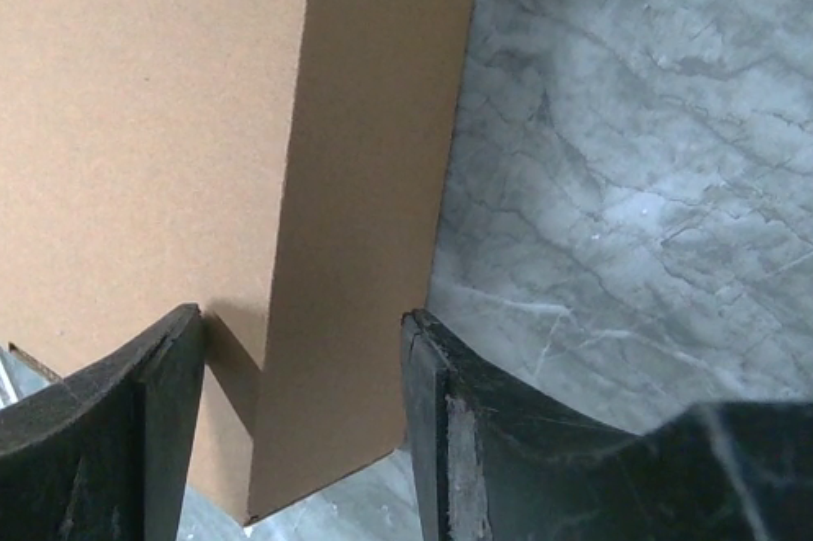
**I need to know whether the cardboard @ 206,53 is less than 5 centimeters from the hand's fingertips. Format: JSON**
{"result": false}

